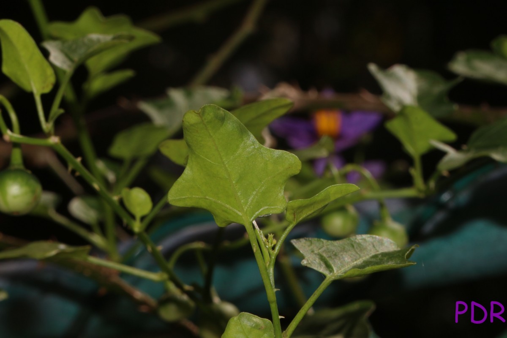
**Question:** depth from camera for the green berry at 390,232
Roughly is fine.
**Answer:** 9 inches

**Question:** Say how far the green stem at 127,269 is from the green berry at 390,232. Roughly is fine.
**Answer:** 3 inches

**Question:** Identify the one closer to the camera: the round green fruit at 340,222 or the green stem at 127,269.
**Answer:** the green stem

